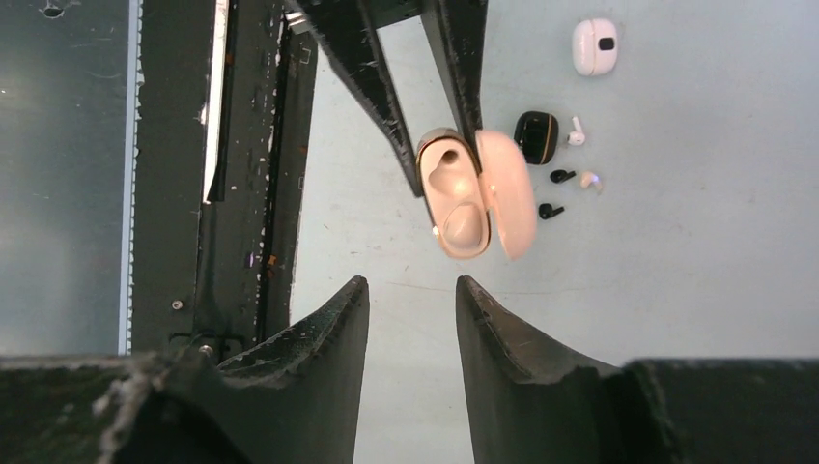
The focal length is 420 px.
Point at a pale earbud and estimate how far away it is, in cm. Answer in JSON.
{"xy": [576, 135], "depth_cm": 43.7}
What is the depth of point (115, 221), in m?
0.387
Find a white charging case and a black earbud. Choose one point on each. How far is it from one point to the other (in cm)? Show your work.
White charging case: pixel (467, 188), depth ~ 16.3 cm
Black earbud: pixel (547, 212), depth ~ 45.2 cm
Difference across the image ~ 12.4 cm
Depth difference = 45.2 - 16.3 = 28.9 cm
Total distance = sqrt(difference across the image**2 + depth difference**2) = sqrt(12.4**2 + 28.9**2) = 31.4 cm
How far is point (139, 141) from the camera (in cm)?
37.8
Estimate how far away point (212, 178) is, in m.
0.394
